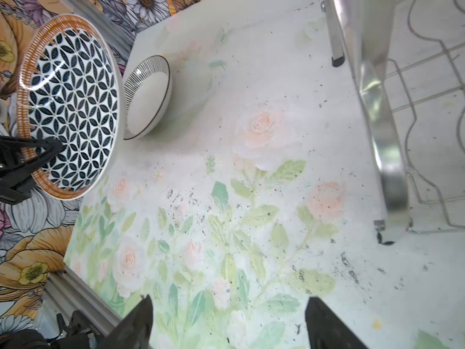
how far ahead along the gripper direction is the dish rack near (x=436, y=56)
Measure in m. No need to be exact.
0.20 m.

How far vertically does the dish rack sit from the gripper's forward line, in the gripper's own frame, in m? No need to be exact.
Up by 0.11 m.

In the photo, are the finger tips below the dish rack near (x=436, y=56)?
Yes.

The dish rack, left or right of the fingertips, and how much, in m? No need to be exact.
Right by 0.23 m.

